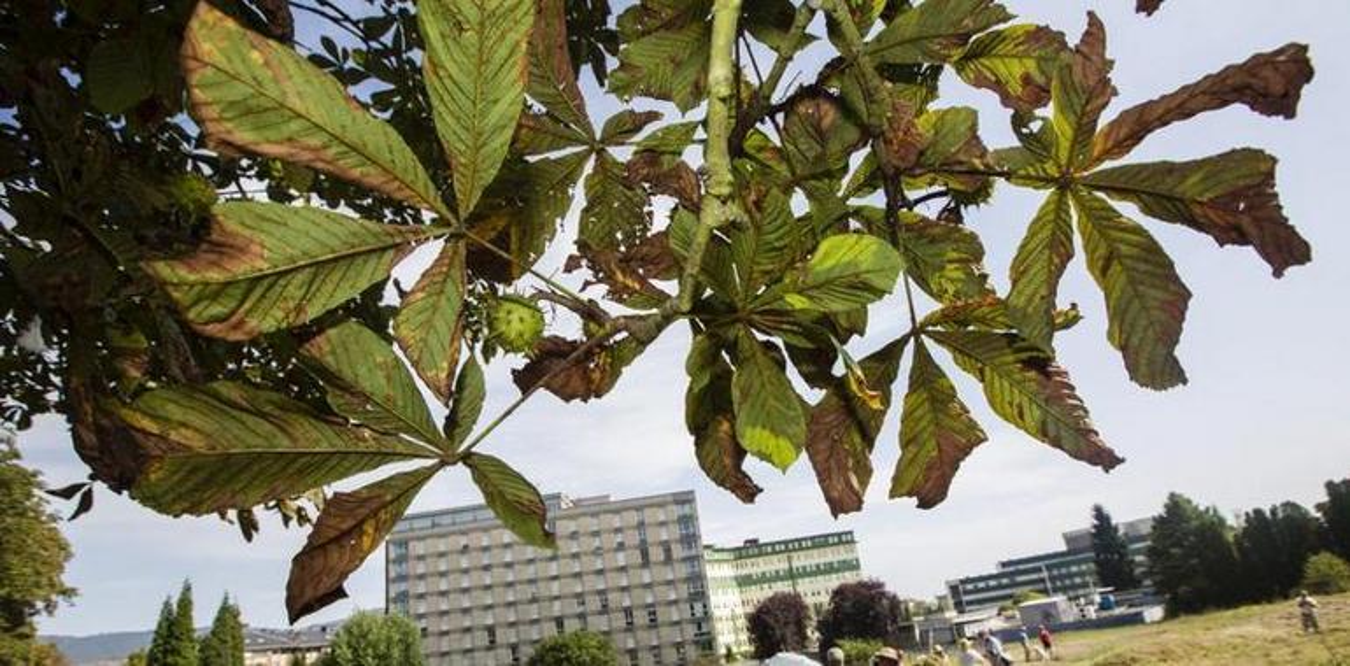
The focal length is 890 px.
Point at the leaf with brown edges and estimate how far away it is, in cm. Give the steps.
Position in the image: (348, 538)
Edges: (286, 610), (430, 465)
Size in the image = sqrt((430 - 286)^2 + (610 - 465)^2) = 204 px
Actual size ≈ 11.5 cm
Depth = focal length * actual size / size in the image = 890 * 11.5 / 204 = 50.2 cm
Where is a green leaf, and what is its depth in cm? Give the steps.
Position in the image: (244, 449)
Edges: (132, 439), (433, 453)
Size in the image = sqrt((433 - 132)^2 + (453 - 439)^2) = 301 px
Actual size ≈ 16.6 cm
Depth = focal length * actual size / size in the image = 890 * 16.6 / 301 = 49.1 cm
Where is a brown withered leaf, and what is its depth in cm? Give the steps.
Position in the image: (1214, 93)
Edges: (1094, 141), (1312, 63)
Size in the image = sqrt((1312 - 1094)^2 + (141 - 63)^2) = 232 px
Actual size ≈ 13.0 cm
Depth = focal length * actual size / size in the image = 890 * 13.0 / 232 = 49.9 cm
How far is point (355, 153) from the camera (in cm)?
48.8
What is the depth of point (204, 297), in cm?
48.3
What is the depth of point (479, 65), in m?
0.49
